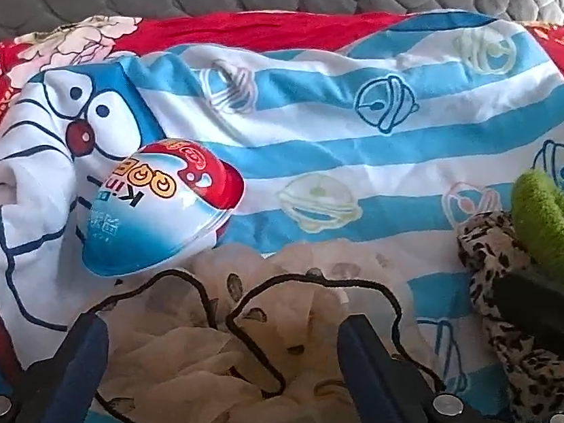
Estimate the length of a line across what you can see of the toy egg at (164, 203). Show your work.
Physical size ≈ 5.5 cm
Edge pixels: (124, 275), (197, 144)
Size in pixels = √((197 - 124)² + (275 - 144)²) = 150 px
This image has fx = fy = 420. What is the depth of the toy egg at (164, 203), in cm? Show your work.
Depth = focal length × physical size / size in pixels = 420 × 5.5 / 150 = 15.4 cm
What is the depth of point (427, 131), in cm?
21.0
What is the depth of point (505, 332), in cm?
12.2
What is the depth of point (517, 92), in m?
0.194
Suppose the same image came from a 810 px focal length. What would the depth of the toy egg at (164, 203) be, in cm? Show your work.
Depth = focal length × physical size / size in pixels = 810 × 5.5 / 150 = 29.7 cm
